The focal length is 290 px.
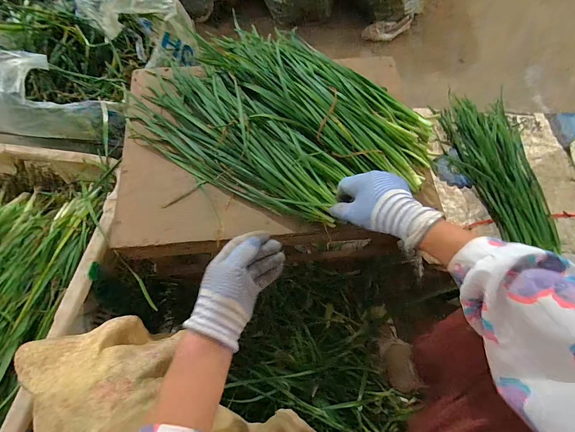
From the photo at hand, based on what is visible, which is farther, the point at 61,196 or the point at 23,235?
the point at 61,196

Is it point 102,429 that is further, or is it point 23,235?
point 23,235

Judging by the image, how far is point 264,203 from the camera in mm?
511

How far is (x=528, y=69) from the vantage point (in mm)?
1315

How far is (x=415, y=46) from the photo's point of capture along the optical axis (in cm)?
125.1

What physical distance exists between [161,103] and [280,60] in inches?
10.05

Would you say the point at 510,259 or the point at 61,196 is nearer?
the point at 510,259

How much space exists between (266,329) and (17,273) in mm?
494

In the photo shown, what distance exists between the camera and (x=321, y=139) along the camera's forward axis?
1.671 feet

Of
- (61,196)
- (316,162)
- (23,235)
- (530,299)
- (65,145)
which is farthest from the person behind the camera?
(65,145)

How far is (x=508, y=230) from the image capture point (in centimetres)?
62.2

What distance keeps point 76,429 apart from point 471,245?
0.446 metres

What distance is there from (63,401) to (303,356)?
0.457 metres

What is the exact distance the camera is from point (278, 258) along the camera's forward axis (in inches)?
15.33

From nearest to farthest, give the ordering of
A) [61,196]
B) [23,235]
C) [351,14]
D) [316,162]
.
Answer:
[316,162] < [23,235] < [61,196] < [351,14]

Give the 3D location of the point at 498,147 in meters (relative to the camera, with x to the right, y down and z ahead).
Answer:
(0.505, -0.164, 0.700)

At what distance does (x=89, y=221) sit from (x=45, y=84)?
0.437m

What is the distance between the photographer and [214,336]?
0.312 m

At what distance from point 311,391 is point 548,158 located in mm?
794

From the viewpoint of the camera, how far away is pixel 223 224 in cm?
50.2

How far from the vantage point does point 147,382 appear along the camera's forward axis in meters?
0.351

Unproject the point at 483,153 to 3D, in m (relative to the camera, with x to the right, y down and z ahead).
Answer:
(0.463, -0.146, 0.691)

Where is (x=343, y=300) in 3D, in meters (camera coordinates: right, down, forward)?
(0.153, 0.232, 0.802)
